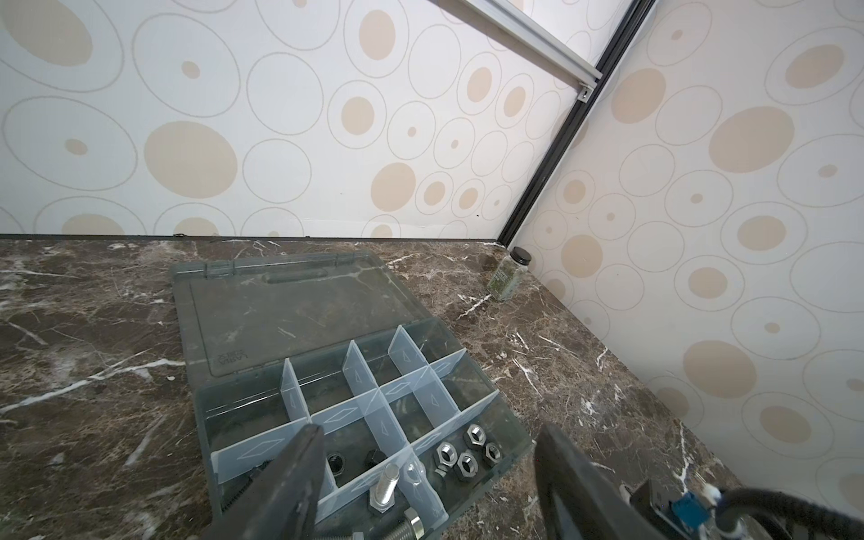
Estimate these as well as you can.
(1) Where is the grey organizer box at (391, 389) left-right relative to the gripper fingers, and how far in centimetres? A rough figure will do. Write numbers in words.
Solution: Left: four centimetres
(2) Approach-axis distance from fingertips to the grey organizer box at (391, 389), please. (in centimetres) A rough figure will do. Write numbers in words.
Solution: Nineteen centimetres
